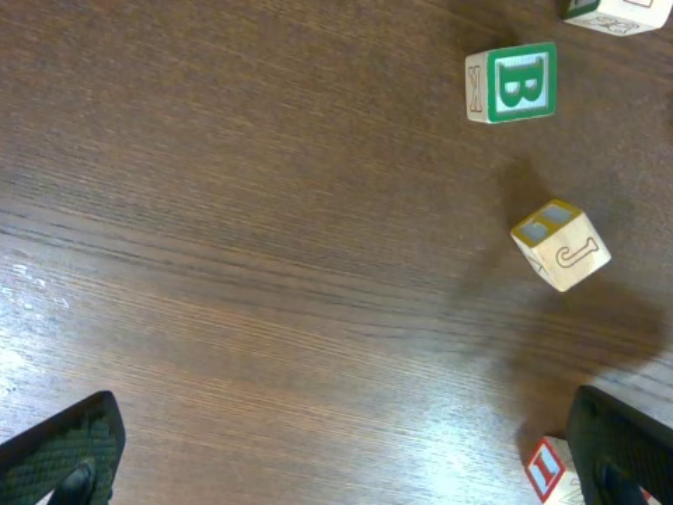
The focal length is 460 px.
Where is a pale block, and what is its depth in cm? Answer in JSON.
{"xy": [558, 239], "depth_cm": 21.7}
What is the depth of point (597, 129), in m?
0.232
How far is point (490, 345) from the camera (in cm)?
26.9
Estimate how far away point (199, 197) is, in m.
0.234
